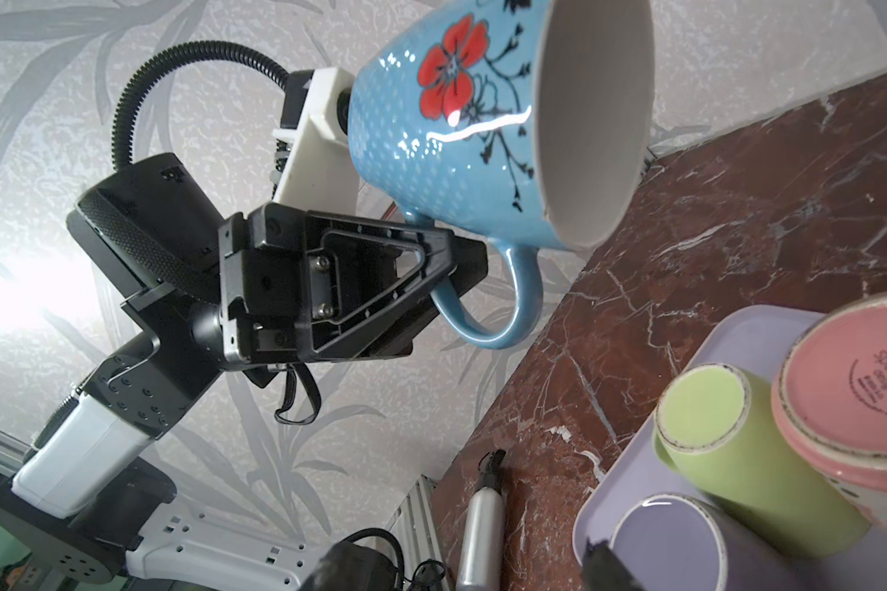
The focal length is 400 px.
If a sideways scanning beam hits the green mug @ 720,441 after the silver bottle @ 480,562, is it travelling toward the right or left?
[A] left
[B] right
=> B
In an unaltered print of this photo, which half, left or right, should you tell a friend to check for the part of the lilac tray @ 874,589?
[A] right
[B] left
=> A
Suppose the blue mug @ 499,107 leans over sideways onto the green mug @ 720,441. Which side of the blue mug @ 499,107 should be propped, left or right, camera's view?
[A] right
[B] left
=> A
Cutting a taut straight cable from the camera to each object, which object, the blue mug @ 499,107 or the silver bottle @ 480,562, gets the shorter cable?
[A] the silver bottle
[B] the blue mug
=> B
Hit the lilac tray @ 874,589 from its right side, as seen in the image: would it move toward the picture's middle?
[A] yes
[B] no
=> A
